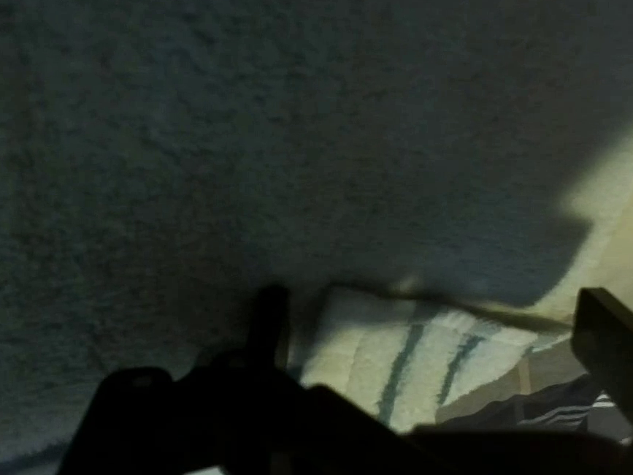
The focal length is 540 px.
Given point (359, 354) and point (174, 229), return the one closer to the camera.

Point (174, 229).

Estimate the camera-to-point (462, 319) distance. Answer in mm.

173mm.

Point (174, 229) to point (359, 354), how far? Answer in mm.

79mm.

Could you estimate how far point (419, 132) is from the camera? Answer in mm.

119mm.

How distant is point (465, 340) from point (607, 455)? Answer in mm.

93mm.

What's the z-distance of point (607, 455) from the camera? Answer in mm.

87mm.

